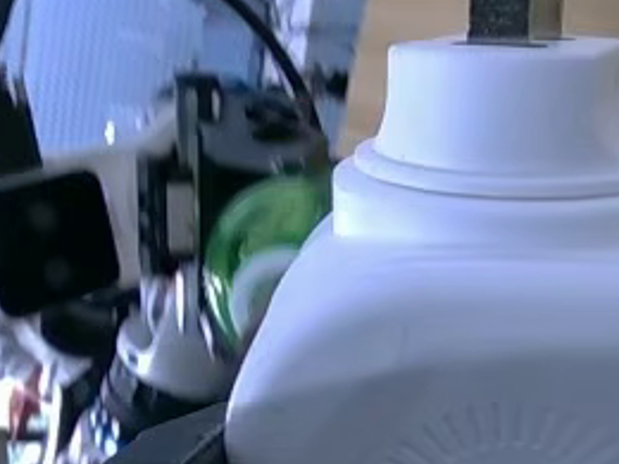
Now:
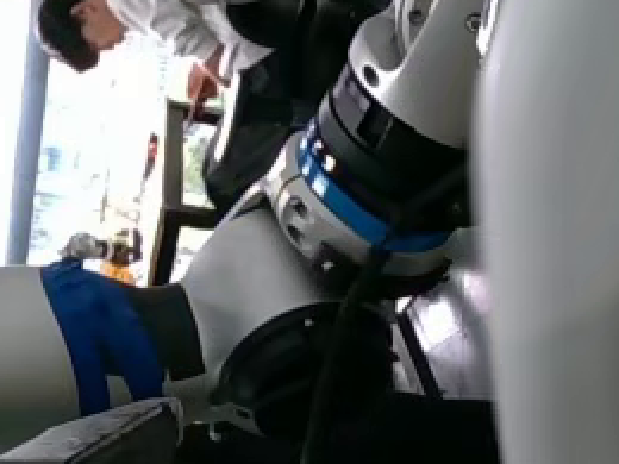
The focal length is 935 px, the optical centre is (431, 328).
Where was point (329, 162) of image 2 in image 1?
[115, 427]
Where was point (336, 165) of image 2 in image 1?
[120, 428]
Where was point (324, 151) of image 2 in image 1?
[110, 419]
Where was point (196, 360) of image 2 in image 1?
out of view
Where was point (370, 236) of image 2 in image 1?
out of view
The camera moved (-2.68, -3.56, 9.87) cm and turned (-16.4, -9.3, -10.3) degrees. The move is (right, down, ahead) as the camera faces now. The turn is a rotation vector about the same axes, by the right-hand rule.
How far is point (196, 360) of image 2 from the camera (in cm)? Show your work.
Match in image 1: out of view, so can't triangulate
Depth by eye ≈ 30.9 cm
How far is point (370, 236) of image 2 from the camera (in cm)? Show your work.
Match in image 1: out of view, so can't triangulate
Depth by eye ≈ 28.8 cm
